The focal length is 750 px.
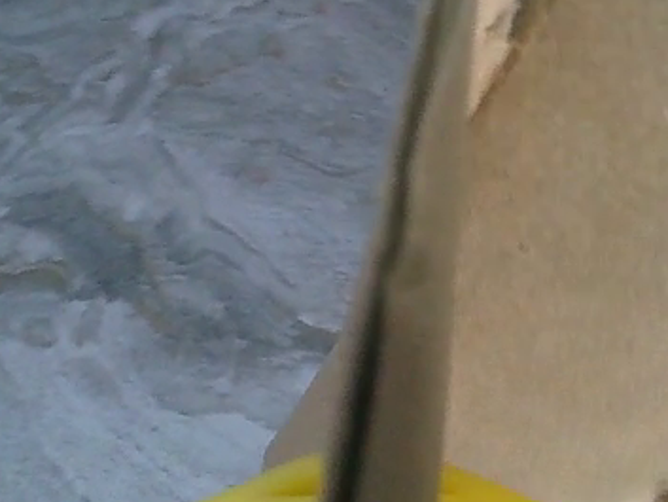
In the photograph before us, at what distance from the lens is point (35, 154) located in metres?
0.394

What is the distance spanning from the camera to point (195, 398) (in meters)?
0.345

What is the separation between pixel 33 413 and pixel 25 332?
40 mm

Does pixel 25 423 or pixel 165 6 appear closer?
pixel 25 423

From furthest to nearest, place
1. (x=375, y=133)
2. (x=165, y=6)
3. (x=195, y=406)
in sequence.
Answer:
(x=165, y=6) > (x=375, y=133) > (x=195, y=406)

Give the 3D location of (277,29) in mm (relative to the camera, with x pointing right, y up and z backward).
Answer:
(-30, 118, -392)

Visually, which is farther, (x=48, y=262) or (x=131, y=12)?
(x=131, y=12)

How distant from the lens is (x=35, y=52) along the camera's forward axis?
412 millimetres

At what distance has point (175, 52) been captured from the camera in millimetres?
398

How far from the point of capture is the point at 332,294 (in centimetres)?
34.8

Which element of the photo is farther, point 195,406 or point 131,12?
point 131,12

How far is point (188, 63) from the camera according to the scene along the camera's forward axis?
39.5 centimetres

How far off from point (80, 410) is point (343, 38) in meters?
0.225

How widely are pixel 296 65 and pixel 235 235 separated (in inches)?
3.78

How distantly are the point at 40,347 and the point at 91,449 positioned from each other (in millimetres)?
57

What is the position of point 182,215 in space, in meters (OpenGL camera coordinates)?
(-0.075, 0.018, -0.371)

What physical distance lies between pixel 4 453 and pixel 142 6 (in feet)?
0.796

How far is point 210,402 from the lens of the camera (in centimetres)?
34.3

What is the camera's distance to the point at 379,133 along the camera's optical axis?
0.367 metres

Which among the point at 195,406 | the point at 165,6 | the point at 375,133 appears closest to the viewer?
the point at 195,406

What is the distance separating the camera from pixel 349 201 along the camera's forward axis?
1.179 feet

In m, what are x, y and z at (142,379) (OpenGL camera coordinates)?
(-0.089, -0.060, -0.351)

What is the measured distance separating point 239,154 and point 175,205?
41mm
